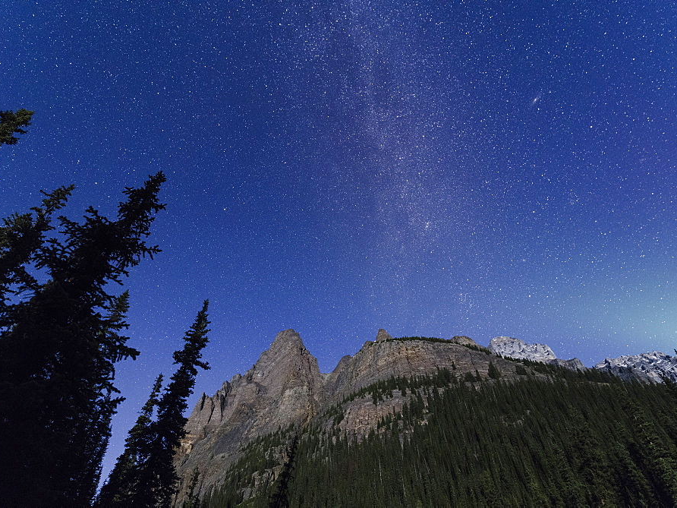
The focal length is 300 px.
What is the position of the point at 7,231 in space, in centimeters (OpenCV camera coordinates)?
(-1784, -124, 1666)

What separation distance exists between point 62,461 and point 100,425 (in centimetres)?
143

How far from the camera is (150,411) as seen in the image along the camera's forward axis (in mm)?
29299

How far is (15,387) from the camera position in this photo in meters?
9.98

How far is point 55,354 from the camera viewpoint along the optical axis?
1194cm

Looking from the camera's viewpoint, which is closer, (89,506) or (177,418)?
(89,506)

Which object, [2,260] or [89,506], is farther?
[2,260]

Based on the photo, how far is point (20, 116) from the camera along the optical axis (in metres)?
16.3

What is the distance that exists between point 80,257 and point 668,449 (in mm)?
120355

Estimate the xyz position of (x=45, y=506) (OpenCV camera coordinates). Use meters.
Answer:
(-9.69, 8.40, 10.23)

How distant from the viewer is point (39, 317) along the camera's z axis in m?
11.8

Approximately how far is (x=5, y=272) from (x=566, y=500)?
378ft

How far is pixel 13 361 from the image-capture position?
10.9m

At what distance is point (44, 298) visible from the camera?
465 inches

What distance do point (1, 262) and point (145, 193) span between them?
7.41 meters

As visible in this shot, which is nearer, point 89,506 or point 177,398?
point 89,506

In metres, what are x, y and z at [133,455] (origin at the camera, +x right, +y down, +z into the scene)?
(-13.66, 13.55, 20.51)

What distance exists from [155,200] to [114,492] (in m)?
16.5

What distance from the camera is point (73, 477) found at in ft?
45.7

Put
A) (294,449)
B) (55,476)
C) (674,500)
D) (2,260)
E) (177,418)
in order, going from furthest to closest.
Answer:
(674,500) → (294,449) → (177,418) → (2,260) → (55,476)

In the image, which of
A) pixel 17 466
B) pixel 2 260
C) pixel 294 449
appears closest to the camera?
pixel 17 466

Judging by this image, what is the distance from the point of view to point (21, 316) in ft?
37.7

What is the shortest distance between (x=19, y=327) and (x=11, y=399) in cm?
264
